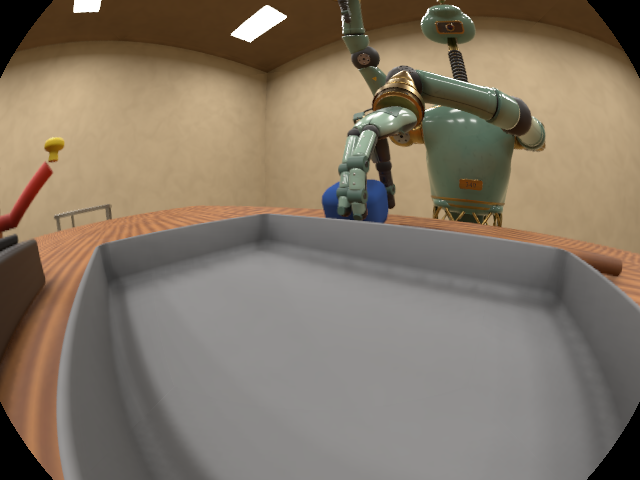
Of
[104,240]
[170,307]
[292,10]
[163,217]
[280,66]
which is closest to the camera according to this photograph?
[170,307]

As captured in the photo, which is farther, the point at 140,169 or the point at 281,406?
the point at 140,169

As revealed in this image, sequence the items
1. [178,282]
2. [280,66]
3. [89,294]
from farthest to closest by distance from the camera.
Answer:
[280,66] > [178,282] > [89,294]

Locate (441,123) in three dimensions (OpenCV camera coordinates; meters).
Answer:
(0.292, -0.280, 0.410)

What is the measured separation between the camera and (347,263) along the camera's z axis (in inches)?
5.36

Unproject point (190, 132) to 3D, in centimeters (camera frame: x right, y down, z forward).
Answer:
(-266.3, -221.0, 350.9)

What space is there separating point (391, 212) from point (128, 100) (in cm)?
536.7

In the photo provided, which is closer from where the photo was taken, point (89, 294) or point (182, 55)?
point (89, 294)

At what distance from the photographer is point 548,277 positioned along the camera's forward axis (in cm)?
6.5

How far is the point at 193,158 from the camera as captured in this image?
3707mm

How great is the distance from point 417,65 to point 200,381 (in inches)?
170.31

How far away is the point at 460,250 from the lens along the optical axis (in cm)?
9.6

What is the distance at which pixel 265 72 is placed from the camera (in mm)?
4569

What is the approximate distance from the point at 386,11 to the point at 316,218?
467.9cm

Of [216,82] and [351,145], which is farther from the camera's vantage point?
[216,82]

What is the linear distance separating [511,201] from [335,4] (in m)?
4.34

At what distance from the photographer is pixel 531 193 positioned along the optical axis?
2.05 metres

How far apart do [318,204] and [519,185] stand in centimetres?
377.8

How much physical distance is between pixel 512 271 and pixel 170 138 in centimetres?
478.4

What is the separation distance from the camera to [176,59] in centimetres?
267.4

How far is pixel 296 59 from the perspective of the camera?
398.6cm

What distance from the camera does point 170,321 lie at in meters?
0.07

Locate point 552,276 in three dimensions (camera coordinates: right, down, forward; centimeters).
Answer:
(12.0, 1.9, 6.3)
